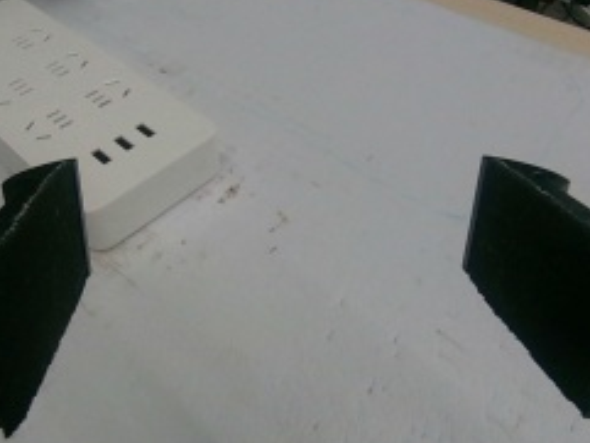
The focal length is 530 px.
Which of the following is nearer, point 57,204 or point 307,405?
point 57,204

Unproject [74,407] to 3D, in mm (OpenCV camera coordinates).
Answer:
(-88, 75, 204)

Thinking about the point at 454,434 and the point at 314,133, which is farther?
the point at 314,133

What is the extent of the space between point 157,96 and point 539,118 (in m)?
0.23

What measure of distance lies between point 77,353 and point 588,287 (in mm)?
197

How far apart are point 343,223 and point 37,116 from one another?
0.568 ft

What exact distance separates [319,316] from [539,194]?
0.16m

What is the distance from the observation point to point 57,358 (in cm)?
21.7

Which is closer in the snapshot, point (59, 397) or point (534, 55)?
point (59, 397)

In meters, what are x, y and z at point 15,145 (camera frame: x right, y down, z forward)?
(-0.143, -0.039, 0.257)

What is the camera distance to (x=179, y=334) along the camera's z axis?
0.753 ft

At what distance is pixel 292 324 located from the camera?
0.24 meters

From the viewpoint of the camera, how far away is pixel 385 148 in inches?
12.58

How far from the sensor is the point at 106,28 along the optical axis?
391mm

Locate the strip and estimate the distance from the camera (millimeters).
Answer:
(57, 111), 277 millimeters

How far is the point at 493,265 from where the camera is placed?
109 millimetres

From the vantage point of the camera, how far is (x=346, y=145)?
12.53 inches

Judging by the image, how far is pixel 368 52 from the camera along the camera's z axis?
386 mm
